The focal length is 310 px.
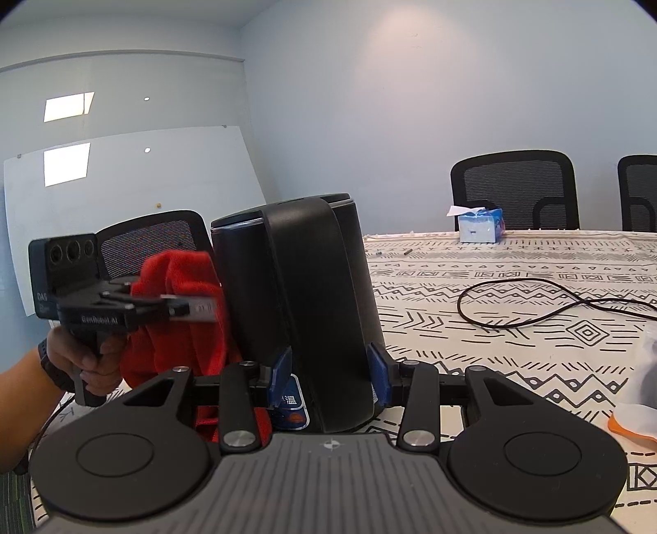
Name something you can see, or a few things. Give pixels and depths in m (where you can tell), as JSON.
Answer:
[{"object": "black cable", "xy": [534, 300]}, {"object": "patterned black-and-cream tablecloth", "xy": [513, 312], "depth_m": 0.331}, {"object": "blue tissue box", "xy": [478, 226], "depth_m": 0.698}, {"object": "tall black cylindrical electric kettle", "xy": [296, 304], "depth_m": 0.124}]

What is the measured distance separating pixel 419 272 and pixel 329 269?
1.573ft

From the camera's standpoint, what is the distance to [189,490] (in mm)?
39

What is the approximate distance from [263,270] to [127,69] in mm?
2537

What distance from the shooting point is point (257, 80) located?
2205mm

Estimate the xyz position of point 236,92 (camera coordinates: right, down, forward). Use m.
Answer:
(-0.807, -1.652, 2.221)

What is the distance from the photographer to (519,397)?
68mm

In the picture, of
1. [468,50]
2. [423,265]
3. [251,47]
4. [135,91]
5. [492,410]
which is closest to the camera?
[492,410]

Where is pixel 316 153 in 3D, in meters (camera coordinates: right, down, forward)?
(-0.090, -0.929, 2.090)

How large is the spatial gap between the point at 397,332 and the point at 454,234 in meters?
0.629

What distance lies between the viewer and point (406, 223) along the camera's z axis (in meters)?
1.867

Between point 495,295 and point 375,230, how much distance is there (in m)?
1.648

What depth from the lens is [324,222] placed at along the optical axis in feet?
0.418

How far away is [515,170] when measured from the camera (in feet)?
2.726

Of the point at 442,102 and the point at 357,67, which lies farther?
the point at 357,67

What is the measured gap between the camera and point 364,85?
67.43 inches

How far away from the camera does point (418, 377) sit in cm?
9.1

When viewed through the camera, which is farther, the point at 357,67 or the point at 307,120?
the point at 307,120
